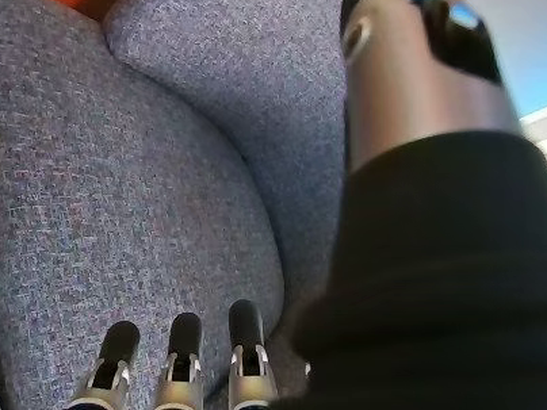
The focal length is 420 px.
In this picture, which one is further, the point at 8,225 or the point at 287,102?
the point at 287,102

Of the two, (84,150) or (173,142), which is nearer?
(84,150)

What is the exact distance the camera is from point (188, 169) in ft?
2.009

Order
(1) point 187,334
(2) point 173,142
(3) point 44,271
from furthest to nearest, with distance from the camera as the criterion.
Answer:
(2) point 173,142, (3) point 44,271, (1) point 187,334

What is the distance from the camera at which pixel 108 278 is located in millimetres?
398

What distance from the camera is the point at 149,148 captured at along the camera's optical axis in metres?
0.543

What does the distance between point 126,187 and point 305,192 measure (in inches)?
16.79

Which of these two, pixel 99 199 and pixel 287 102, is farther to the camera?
pixel 287 102

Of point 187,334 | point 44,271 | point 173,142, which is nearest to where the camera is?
point 187,334

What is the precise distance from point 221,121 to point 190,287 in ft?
1.230

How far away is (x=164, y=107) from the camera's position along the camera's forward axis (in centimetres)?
62.4

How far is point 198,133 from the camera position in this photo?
2.273 ft

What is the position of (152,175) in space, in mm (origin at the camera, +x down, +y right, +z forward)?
(-39, -158, 521)

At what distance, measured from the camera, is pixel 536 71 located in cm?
87.6

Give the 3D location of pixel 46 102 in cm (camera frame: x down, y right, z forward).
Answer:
(-11.1, -24.2, 41.8)

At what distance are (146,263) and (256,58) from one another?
399mm

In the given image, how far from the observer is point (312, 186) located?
32.39 inches

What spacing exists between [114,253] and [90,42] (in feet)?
0.981

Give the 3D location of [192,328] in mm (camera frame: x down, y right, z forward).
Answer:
(45, -30, 146)

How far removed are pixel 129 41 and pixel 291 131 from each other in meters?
0.346

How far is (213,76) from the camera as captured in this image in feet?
2.238

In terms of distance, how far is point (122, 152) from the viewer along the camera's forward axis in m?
0.487

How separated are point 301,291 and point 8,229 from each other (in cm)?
51.0
